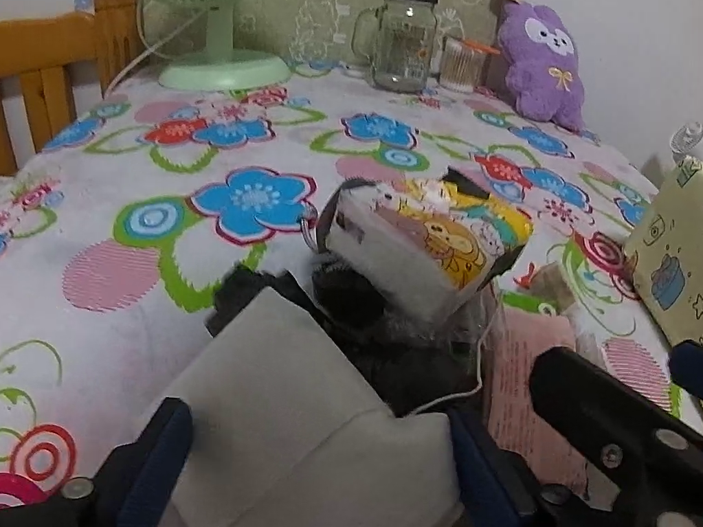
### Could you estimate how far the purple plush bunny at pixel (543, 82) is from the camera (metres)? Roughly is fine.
Roughly 0.47 m from the viewpoint.

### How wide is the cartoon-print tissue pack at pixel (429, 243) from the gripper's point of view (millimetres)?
52 mm

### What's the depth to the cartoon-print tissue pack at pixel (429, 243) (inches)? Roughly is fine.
Maybe 5 in.

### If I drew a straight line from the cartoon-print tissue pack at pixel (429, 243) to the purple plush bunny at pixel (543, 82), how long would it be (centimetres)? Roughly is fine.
approx 52 cm

